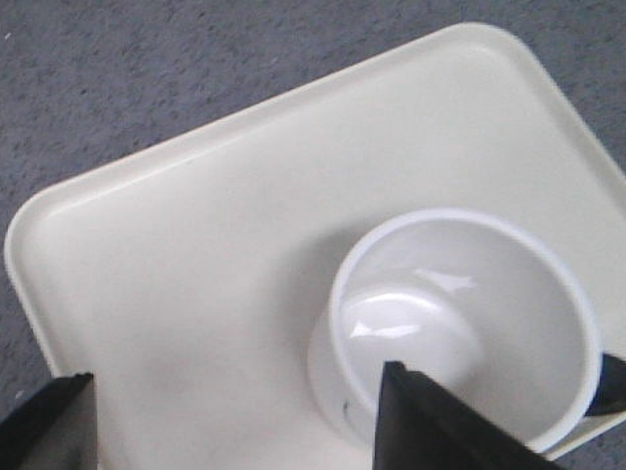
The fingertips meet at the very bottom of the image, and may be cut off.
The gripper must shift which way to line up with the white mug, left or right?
right
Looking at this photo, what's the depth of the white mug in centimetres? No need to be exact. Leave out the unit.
31
